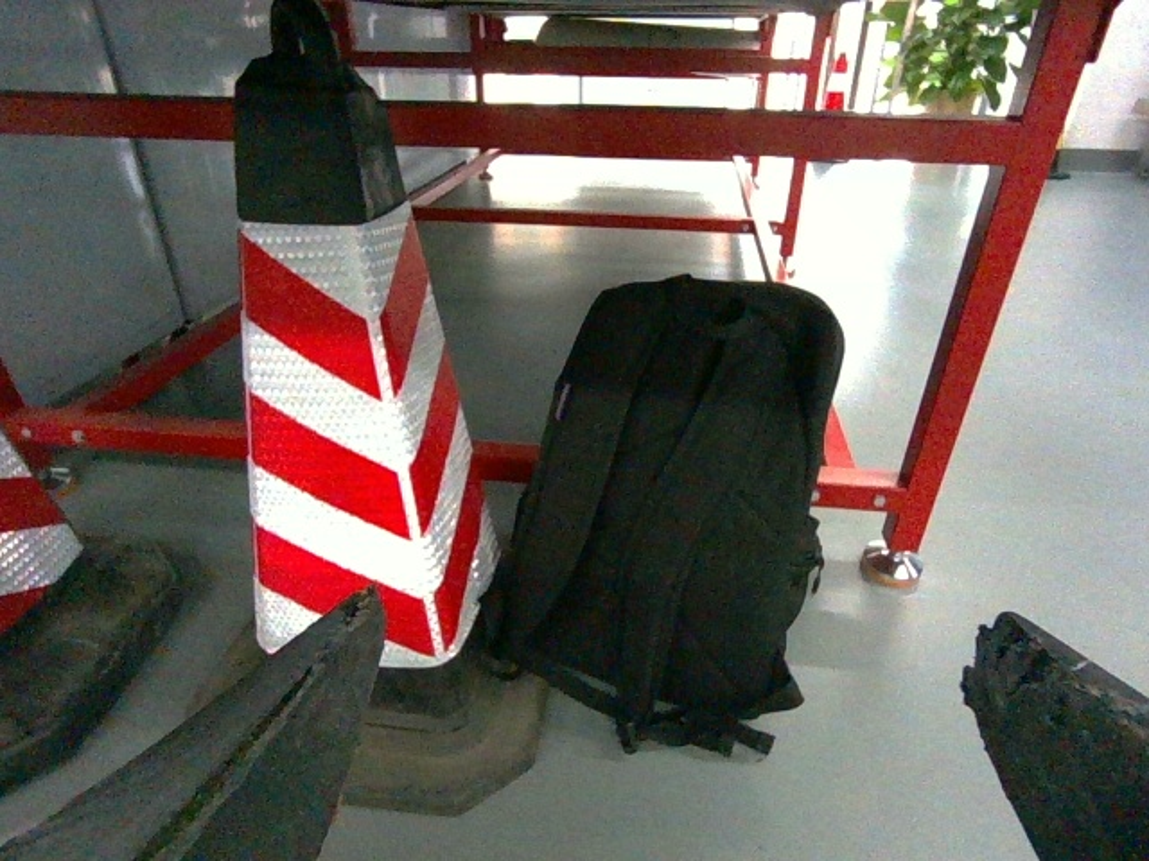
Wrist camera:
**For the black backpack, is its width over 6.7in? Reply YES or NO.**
YES.

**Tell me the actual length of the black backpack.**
18.7in.

